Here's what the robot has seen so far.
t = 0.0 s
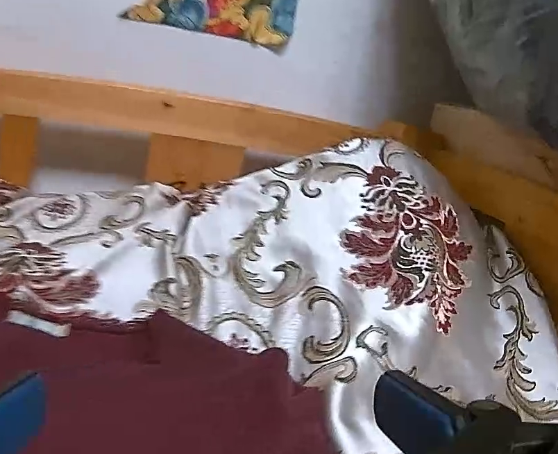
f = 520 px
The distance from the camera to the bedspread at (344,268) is 44.8 centimetres.
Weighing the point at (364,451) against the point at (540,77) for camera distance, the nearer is the point at (364,451).
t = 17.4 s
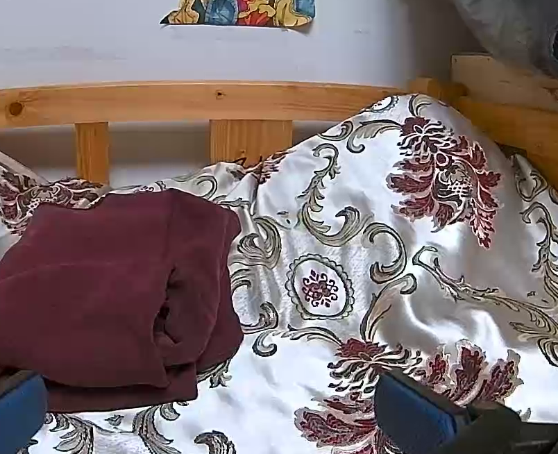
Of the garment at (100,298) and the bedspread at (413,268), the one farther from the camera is the bedspread.
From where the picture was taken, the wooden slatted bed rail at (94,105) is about 65.6 centimetres away.
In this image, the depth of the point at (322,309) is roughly 46.6 centimetres.
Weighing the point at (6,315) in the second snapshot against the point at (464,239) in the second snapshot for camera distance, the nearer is the point at (6,315) in the second snapshot.
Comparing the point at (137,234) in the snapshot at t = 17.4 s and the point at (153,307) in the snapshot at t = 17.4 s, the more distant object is the point at (137,234) in the snapshot at t = 17.4 s.
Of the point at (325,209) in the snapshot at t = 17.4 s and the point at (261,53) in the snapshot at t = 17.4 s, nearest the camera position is the point at (325,209) in the snapshot at t = 17.4 s.
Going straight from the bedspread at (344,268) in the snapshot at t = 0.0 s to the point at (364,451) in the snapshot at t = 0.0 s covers 18.3 centimetres.
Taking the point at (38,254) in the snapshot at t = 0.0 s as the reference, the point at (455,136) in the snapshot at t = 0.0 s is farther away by 24.7 centimetres.
